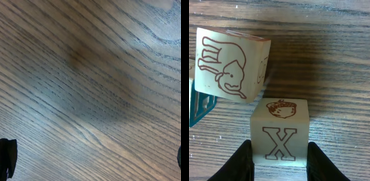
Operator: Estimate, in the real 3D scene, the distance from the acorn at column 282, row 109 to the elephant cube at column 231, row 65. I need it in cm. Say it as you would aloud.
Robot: Four centimetres
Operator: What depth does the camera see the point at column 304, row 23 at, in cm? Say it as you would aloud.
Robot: Nine centimetres
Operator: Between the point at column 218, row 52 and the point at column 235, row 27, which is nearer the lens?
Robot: The point at column 218, row 52
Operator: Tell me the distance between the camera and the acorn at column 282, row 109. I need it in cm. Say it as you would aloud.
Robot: Nine centimetres
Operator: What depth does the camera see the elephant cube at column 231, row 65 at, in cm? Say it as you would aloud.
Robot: Seven centimetres
